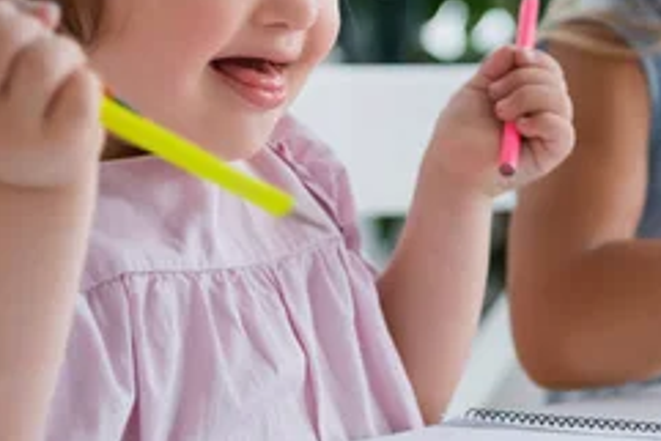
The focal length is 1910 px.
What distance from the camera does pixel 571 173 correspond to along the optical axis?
1.13m

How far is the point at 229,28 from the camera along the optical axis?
29.8 inches

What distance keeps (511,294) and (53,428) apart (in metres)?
0.47

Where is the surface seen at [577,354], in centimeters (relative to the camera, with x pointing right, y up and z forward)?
(14, -8, 107)

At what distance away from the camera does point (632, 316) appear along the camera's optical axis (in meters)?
1.06

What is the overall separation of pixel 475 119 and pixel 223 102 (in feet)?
0.43

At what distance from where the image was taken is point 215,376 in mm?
755

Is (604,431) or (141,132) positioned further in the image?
(604,431)

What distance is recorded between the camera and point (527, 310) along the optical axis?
111cm

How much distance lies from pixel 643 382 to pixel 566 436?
45 cm

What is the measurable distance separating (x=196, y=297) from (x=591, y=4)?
1.74 feet

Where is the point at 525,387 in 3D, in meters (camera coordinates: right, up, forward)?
(0.17, -0.14, 1.64)

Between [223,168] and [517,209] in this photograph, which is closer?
[223,168]

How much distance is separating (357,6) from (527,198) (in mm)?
1478

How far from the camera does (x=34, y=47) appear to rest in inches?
20.5

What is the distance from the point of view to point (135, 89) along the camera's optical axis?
30.0 inches

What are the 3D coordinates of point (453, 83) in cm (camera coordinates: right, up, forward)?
(9, 10, 136)

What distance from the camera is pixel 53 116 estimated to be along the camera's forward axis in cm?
53

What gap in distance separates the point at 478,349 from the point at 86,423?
68 centimetres

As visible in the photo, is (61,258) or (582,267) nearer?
(61,258)

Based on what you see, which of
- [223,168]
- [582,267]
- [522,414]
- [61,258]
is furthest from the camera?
[582,267]

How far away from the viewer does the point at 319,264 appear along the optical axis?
2.78 feet

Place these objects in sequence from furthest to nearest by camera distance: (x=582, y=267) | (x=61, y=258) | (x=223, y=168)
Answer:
(x=582, y=267) → (x=61, y=258) → (x=223, y=168)
